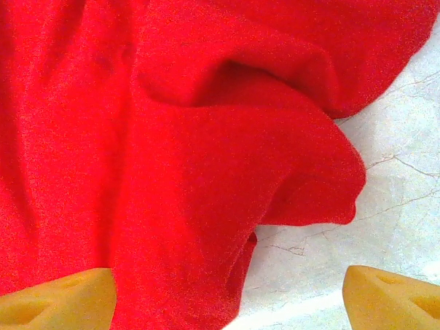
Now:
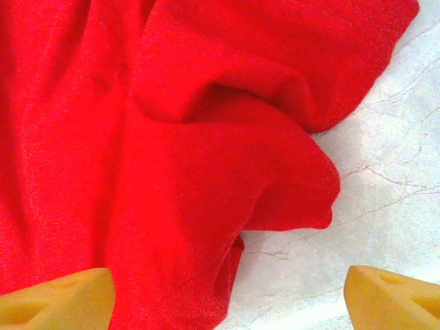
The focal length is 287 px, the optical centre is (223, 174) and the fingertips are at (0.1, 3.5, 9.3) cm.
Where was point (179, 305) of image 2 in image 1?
[188, 305]
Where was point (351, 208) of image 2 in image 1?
[375, 202]
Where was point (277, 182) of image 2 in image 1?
[295, 172]
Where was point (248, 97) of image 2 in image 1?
[265, 78]
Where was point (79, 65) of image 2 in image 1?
[80, 44]
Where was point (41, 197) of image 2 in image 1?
[43, 191]
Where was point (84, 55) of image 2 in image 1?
[84, 33]
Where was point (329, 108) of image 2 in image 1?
[355, 90]
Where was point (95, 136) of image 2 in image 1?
[98, 121]
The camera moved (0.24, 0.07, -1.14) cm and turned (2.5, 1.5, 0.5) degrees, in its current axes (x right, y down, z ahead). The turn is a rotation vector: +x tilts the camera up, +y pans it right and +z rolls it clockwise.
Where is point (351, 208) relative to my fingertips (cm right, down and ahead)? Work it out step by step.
Match in image 1: (375, 202)
Lens distortion: small
With the camera's turn undone = (375, 202) rotated by (-2.5, -1.5, -0.5) degrees = (367, 213)
Shift in x = 367 - 351 = 16 px
Pixels from centre = 367 - 223 = 144 px
Depth = (focal length * move right - pixels from centre * move ahead) / shift = (287 * 0.24 - 144 * (-1.14)) / 16 = (68.88 - (-164.16)) / 16 = 233.04 / 16 = 14.6 cm
Right of the camera = (x - centre x) * depth / focal length = (351 - 223) * 14.6 / 287 = 6.5 cm
Down from the camera = (y - centre y) * depth / focal length = (208 - 174) * 14.6 / 287 = 1.7 cm
Offset = (right, down, depth) - fingertips = (6.5, 1.7, 14.6) - (0.1, 3.5, 9.3) = (6.4, -1.8, 5.3) cm
Would closing now pinch that exact spot? no
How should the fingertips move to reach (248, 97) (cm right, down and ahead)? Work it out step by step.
Match in image 1: (265, 78)
Lens distortion: small
With the camera's turn undone = (265, 78) rotated by (-2.5, -1.5, -0.5) degrees = (256, 92)
Shift in x = 256 - 248 = 8 px, too small to triangulate
Depth ≈ 12.6 cm
Right of the camera = (x - centre x) * depth / focal length = (248 - 223) * 12.6 / 287 = 1.1 cm
Down from the camera = (y - centre y) * depth / focal length = (97 - 174) * 12.6 / 287 = -3.4 cm
Offset = (right, down, depth) - fingertips = (1.1, -3.4, 12.6) - (0.1, 3.5, 9.3) = (1.0, -6.9, 3.3) cm
Would closing now pinch that exact spot? no
